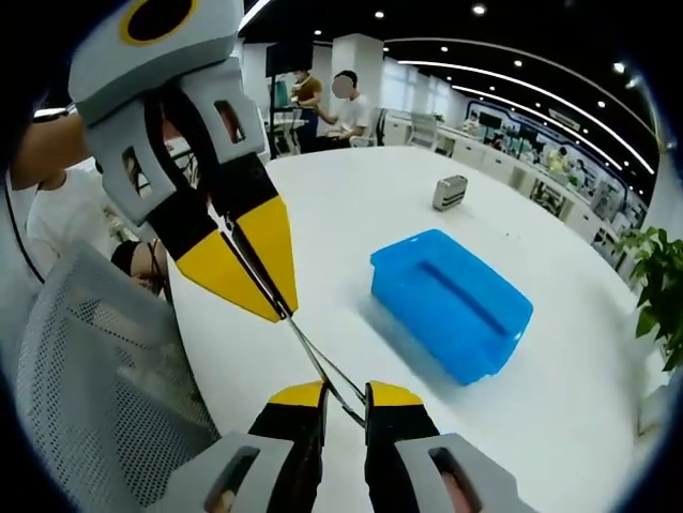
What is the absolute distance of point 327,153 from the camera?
77.4 cm

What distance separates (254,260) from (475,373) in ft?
0.638

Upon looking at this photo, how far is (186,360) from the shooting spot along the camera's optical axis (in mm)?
179

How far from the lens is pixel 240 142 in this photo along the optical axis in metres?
0.077

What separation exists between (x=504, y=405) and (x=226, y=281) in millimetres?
262

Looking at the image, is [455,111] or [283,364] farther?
[455,111]

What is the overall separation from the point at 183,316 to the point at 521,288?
49.0cm

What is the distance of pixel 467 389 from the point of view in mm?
167

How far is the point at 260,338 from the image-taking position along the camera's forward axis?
206 mm

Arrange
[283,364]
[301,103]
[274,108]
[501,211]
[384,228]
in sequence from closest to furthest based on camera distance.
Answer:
[283,364] → [384,228] → [501,211] → [274,108] → [301,103]

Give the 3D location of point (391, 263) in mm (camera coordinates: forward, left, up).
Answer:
(255, -57, -8)

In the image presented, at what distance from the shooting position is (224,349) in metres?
0.191

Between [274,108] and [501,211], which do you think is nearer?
[501,211]

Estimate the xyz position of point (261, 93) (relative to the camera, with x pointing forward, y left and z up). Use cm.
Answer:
(299.1, 138.2, 285.2)

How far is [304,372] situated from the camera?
7.21 inches

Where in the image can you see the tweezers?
[312,350]

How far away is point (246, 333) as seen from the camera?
0.687ft

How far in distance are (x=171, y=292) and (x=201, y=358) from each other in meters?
0.120
